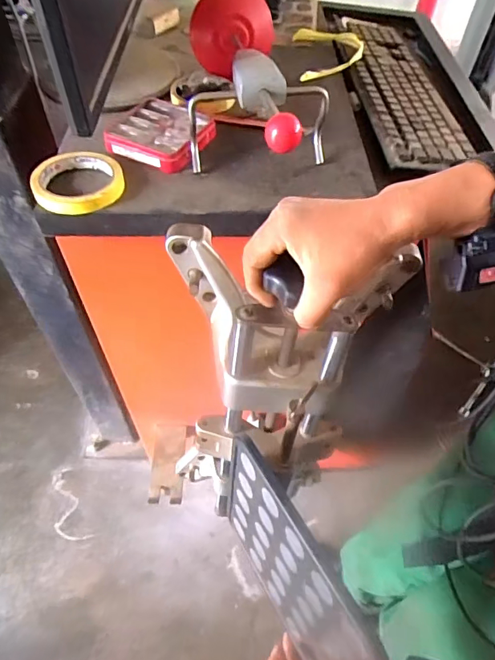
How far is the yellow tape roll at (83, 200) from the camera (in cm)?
51.1
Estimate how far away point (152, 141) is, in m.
0.555
